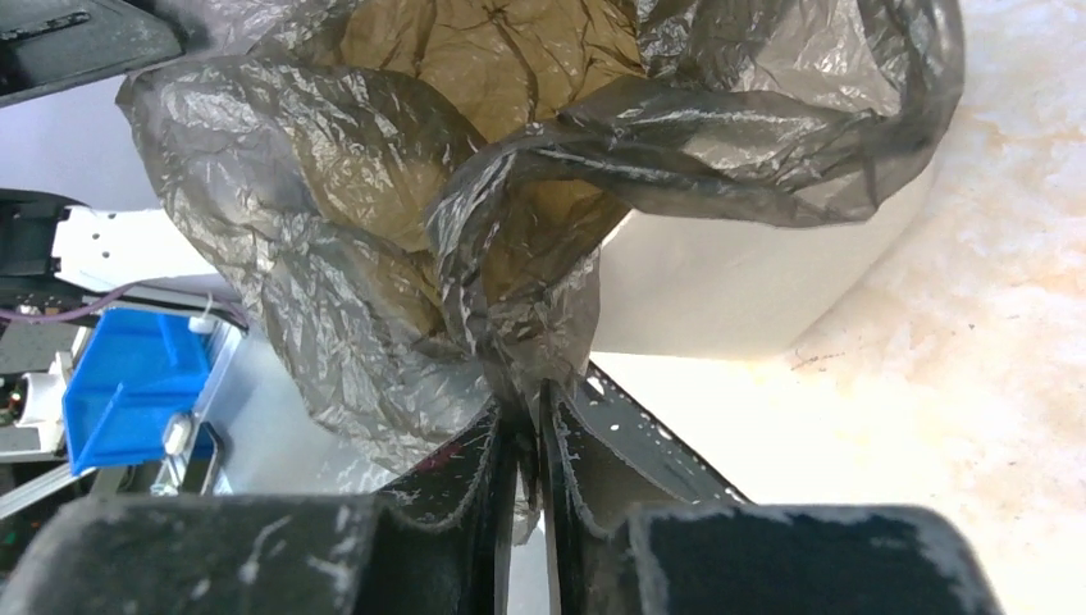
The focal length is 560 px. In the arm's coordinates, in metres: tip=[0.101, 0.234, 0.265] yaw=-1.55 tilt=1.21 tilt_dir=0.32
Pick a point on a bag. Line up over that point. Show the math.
Bag: at (386, 168)
Spot straight below the gripper: (777, 421)
Error right in the image: about -0.065 m
Error up in the image: about 0.083 m
Image right, in the arm's axes = (cos(yaw), sin(yaw)) = (cos(-1.55), sin(-1.55)) = (0.021, -1.000)
Image up, in the arm's axes = (-sin(yaw), cos(yaw)) = (1.000, 0.021)
Move = error right * image right + error up * image up = -0.065 * (0.021, -1.000) + 0.083 * (1.000, 0.021) = (0.082, 0.067) m
Target = tip + move = (0.101, 0.234) + (0.082, 0.067) = (0.183, 0.301) m
Length of the move = sqrt(0.082^2 + 0.067^2) = 0.106 m
Lined up to begin with (within 0.02 m)? 0.106 >= 0.02, so no
